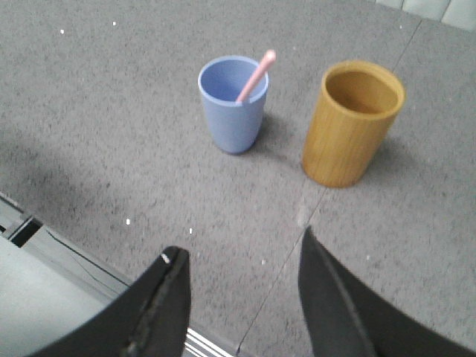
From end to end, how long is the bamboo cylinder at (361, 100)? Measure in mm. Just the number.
145
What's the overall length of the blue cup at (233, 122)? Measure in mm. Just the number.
119
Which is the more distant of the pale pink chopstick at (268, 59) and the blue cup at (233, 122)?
blue cup
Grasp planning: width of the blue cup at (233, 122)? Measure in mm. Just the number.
68
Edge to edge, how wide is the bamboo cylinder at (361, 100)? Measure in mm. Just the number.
76
